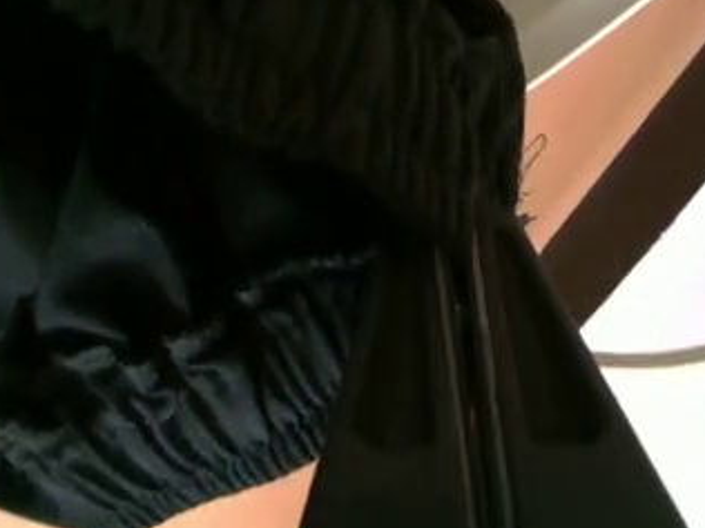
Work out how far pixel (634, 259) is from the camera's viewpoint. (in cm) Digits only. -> 61.9
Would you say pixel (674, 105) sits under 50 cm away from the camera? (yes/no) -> No
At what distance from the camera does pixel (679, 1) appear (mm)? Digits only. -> 569
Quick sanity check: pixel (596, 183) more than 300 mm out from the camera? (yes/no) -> Yes
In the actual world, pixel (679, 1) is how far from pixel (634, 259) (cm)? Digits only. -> 21.7
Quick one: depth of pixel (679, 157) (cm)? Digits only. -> 60.7
